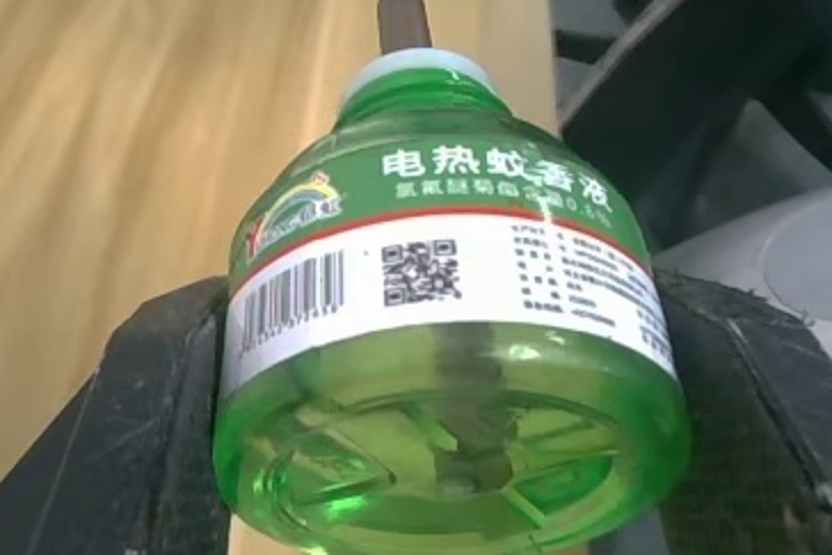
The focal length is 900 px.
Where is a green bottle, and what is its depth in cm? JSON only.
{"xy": [449, 348], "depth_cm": 6.7}
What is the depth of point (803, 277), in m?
0.372
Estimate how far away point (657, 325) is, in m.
0.076
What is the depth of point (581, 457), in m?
0.078
